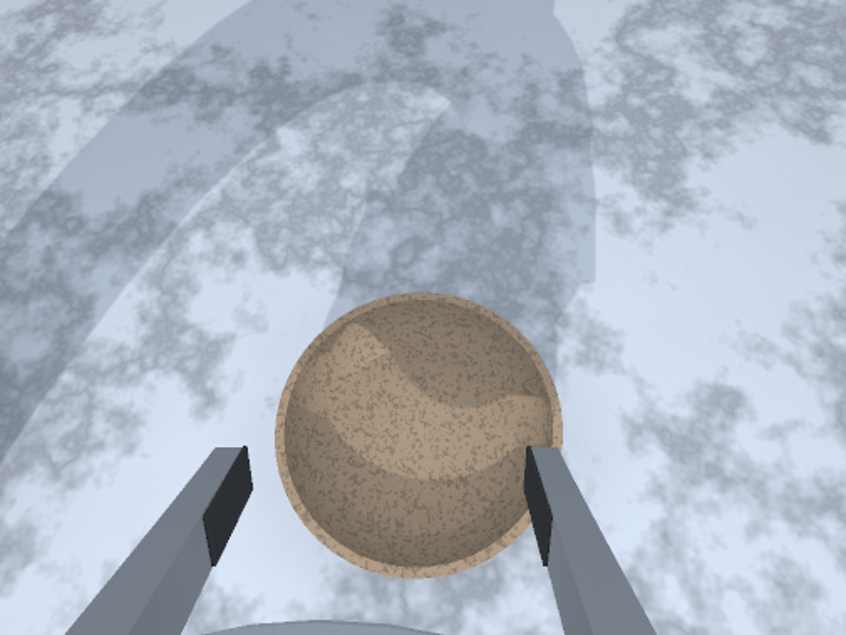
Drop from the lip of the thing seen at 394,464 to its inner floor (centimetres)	2 centimeters
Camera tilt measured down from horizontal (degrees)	65°
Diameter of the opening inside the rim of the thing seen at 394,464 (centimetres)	8 centimeters
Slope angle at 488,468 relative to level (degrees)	0°
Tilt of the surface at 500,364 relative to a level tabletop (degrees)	51°
